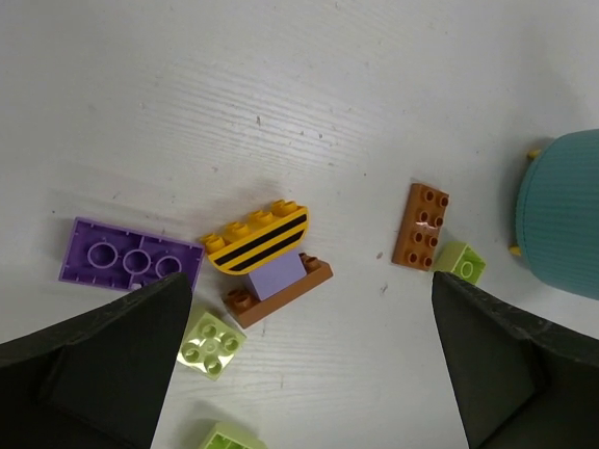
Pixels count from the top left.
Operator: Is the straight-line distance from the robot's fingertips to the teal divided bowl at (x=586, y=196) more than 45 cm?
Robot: nope
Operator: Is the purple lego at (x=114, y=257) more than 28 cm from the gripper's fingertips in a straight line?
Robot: nope
